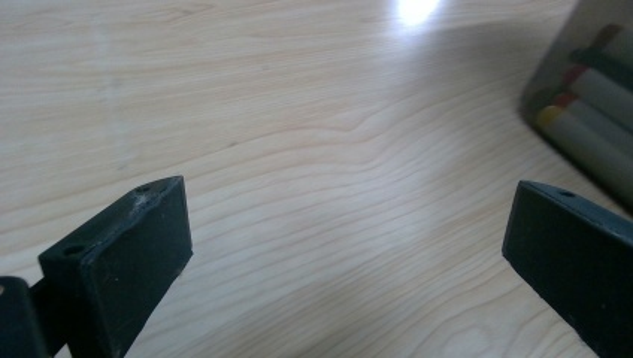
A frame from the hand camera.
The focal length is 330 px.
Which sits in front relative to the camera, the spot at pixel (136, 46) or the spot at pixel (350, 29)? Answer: the spot at pixel (136, 46)
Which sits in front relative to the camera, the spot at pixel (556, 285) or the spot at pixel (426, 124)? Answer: the spot at pixel (556, 285)
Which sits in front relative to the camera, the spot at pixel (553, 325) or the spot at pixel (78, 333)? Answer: the spot at pixel (78, 333)
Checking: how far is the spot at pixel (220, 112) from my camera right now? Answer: 18.8 cm
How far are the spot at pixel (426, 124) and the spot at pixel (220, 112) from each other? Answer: 12.4 cm
